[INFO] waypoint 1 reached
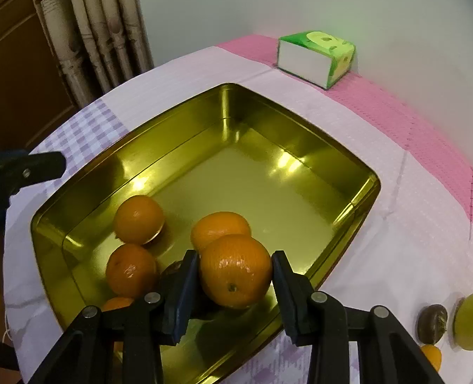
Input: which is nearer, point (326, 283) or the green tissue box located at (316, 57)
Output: Point (326, 283)
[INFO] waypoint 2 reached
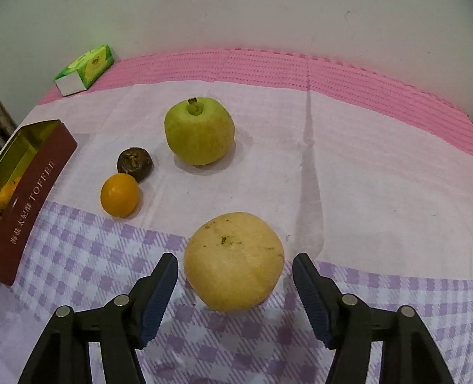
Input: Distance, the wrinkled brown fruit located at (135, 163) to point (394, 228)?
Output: 262 millimeters
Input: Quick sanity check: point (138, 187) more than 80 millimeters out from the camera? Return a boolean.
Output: True
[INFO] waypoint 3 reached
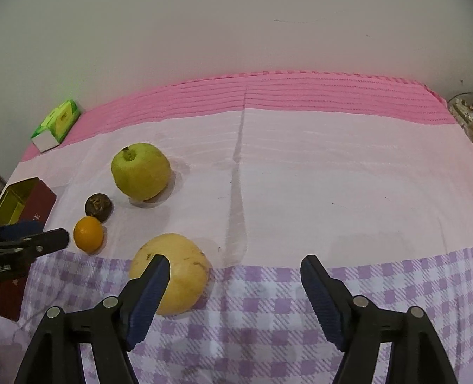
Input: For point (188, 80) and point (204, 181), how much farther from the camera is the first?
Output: 180 millimeters
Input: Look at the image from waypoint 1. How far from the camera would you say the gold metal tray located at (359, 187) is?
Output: 160 millimeters
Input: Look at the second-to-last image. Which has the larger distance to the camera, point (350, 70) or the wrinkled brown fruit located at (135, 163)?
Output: Point (350, 70)
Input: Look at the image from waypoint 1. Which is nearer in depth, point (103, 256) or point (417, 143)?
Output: Point (103, 256)
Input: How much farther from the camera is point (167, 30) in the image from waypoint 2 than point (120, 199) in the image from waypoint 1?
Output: 172 millimeters
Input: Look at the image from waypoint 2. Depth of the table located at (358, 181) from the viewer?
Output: 196 millimeters
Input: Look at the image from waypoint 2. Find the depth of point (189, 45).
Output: 381 millimeters
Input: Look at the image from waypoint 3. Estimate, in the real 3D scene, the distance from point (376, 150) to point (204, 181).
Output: 229 millimeters
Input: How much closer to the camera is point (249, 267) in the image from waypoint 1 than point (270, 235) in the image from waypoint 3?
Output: 89 millimeters
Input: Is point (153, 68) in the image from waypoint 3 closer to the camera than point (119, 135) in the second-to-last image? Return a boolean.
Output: False
